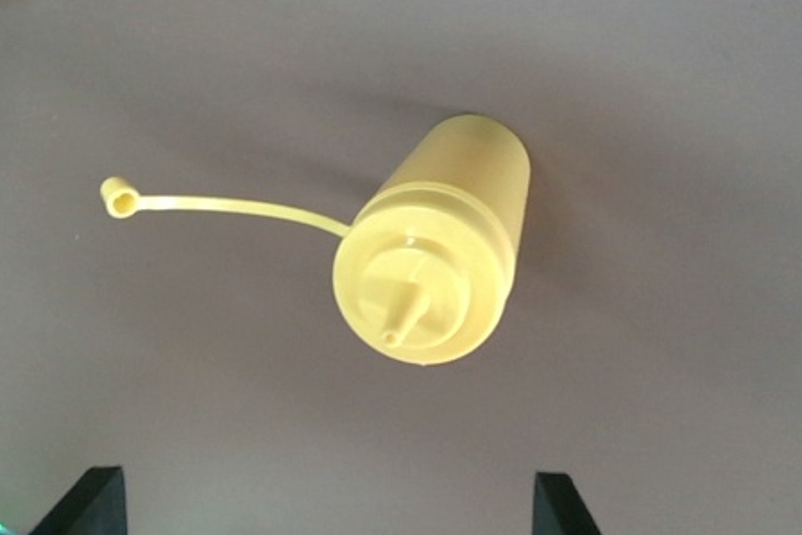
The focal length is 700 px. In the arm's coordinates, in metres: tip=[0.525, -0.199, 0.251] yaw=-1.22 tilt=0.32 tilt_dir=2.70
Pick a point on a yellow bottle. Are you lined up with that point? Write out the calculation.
Yellow bottle: pixel (426, 256)
Spot straight below the gripper: (395, 344)
Offset right in the image ≈ 0.008 m
Offset up in the image ≈ 0.028 m
Image right, in the arm's axes = (cos(yaw), sin(yaw)) = (cos(-1.22), sin(-1.22)) = (0.344, -0.939)
Image up, in the arm's axes = (-sin(yaw), cos(yaw)) = (0.939, 0.344)
Move = offset right × image right + offset up × image up = 0.008 × (0.344, -0.939) + 0.028 × (0.939, 0.344) = (0.029, 0.002) m
New position = tip + move = (0.525, -0.199) + (0.029, 0.002) = (0.554, -0.197) m
Length of the move = √(0.029² + 0.002²) = 0.029 m
Lined up (within 0.02 m)? 0.029 ≥ 0.02, so no
